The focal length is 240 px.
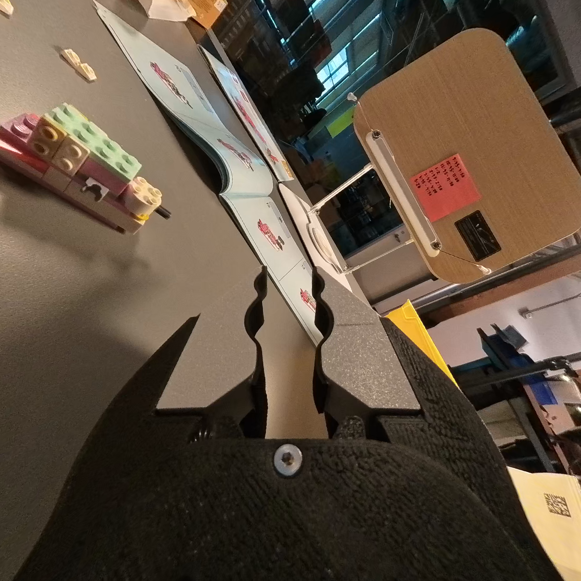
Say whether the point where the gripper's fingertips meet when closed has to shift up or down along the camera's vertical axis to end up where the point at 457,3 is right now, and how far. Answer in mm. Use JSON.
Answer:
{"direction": "up", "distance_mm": 3510}

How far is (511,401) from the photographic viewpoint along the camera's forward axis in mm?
1725

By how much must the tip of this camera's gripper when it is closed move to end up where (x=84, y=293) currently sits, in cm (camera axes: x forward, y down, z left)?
(-4.8, 1.5, 8.9)

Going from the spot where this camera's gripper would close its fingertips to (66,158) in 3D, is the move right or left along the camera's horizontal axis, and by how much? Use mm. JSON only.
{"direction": "left", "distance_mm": 93}

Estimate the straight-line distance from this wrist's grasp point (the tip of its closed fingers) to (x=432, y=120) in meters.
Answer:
0.397

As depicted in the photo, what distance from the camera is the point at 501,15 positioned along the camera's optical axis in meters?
2.622

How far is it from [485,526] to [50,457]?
0.378 ft

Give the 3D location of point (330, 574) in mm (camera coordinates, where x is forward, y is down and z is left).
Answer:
(37, 43, -6)

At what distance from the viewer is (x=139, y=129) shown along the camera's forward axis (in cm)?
18.4

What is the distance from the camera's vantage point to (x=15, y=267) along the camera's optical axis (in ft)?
0.297

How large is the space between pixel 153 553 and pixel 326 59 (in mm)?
6215

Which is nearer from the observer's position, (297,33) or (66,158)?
(66,158)

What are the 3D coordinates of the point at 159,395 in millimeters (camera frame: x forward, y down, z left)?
(67, 29, 36)

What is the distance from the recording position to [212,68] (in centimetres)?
38.9

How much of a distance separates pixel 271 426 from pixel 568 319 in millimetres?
5955

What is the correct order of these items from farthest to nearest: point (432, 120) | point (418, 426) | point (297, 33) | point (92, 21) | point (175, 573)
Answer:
1. point (297, 33)
2. point (432, 120)
3. point (92, 21)
4. point (418, 426)
5. point (175, 573)

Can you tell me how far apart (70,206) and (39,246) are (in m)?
0.028

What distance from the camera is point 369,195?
4.071 m

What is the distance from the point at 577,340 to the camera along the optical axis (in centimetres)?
405.0

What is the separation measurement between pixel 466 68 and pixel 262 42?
168.20 inches

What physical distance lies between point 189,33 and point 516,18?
4036 millimetres

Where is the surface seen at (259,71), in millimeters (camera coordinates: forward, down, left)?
(3545, -3180, 451)

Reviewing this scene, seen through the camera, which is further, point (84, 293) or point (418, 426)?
point (84, 293)

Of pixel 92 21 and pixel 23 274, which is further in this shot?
pixel 92 21

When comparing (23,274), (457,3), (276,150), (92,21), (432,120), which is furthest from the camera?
(457,3)

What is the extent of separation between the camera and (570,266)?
2203 mm

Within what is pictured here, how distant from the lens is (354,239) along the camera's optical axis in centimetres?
425.7
